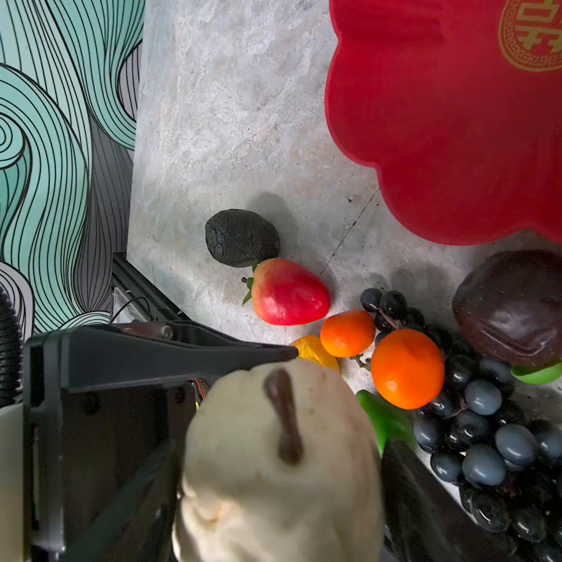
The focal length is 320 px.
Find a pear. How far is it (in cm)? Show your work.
Location: (279, 462)
Endpoints: (183, 460), (380, 460)
Size in the image = 380 - 183 = 197 px
Real size ≈ 5.1 cm
Depth = focal length * real size / size in the image = 320 * 5.1 / 197 = 8.3 cm
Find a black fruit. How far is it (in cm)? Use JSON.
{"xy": [241, 238], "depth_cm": 30.7}
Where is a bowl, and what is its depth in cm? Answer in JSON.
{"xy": [499, 145], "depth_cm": 19.6}
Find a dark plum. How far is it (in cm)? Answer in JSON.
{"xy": [522, 307], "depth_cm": 15.1}
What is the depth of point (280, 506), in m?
0.07
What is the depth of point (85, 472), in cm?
11.3
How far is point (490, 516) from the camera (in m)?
0.16
